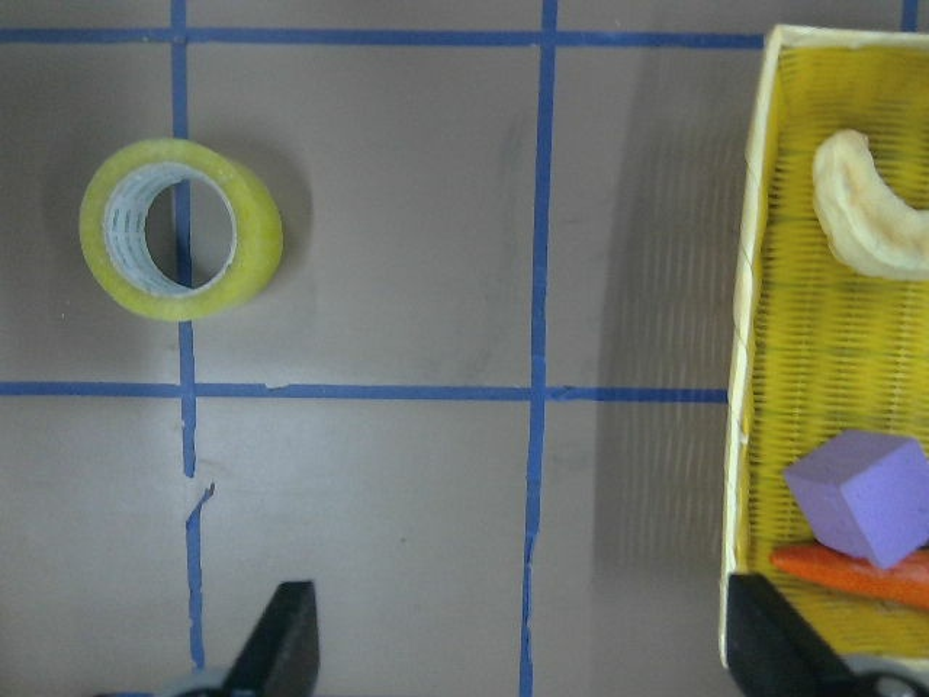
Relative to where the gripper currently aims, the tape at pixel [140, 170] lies 8.3 inches left and 5.5 inches up.
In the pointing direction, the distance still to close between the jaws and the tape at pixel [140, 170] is 10.2 inches.
